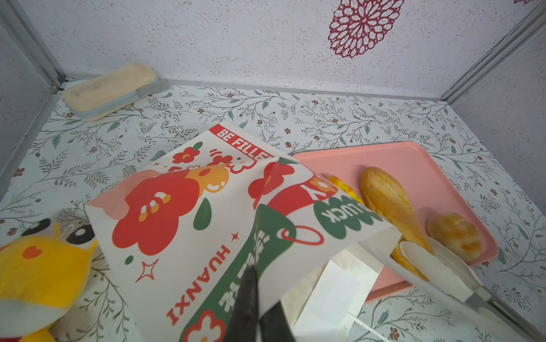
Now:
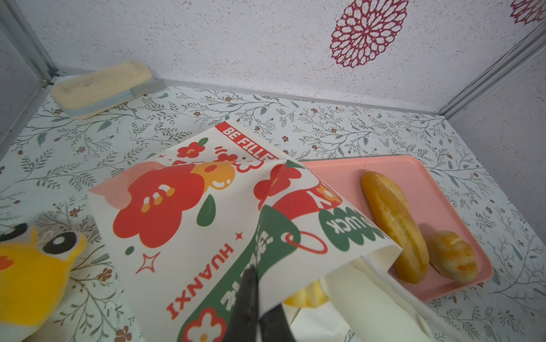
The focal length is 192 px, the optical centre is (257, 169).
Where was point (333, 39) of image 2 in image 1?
[331, 30]
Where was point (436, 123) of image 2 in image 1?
[438, 108]
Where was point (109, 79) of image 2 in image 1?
[115, 81]
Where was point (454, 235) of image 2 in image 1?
[457, 216]
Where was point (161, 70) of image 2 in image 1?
[164, 71]
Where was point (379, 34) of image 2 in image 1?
[376, 22]
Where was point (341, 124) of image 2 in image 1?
[342, 114]
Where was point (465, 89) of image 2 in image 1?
[466, 73]
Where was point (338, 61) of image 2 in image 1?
[337, 51]
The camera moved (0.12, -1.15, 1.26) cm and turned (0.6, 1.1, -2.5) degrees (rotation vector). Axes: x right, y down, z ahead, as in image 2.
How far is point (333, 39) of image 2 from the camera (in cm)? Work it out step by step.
In image 1: (331, 30)
Lens distortion: small, but non-square pixels can throw off triangulation
Depth ≈ 47.0 cm
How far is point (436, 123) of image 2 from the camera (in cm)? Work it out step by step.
In image 1: (438, 108)
Lens distortion: small
With the camera's turn undone = (438, 108) rotated by (-0.6, -1.1, 2.5) degrees = (433, 119)
Disparity in y = 119 - 123 = -4 px, too small to triangulate
Depth ≈ 62.4 cm
